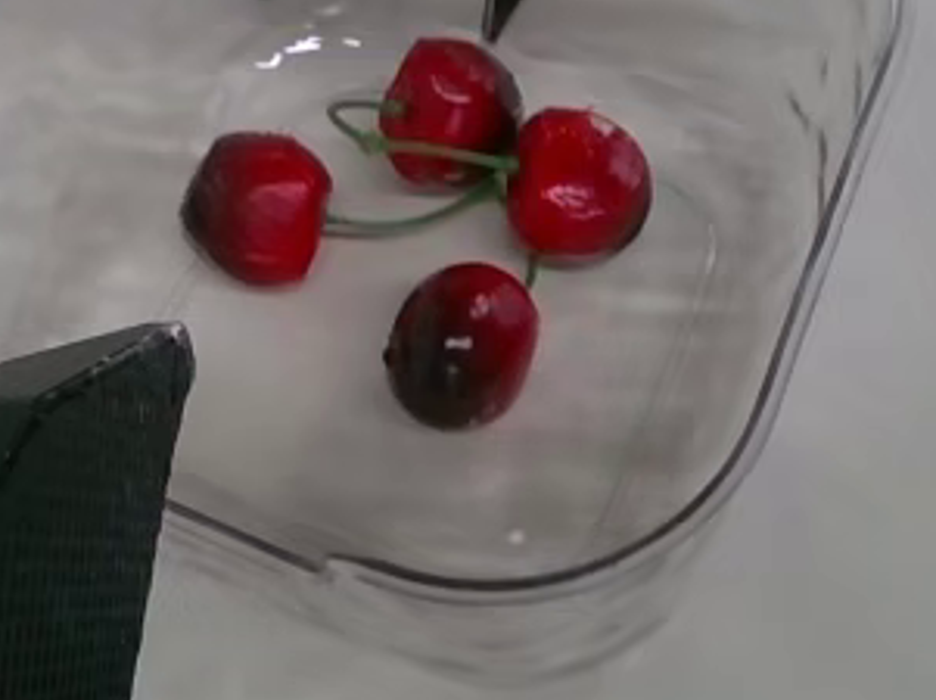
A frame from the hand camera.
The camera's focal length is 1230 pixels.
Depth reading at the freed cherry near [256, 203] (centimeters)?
24.5
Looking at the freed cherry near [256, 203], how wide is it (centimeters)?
2.7
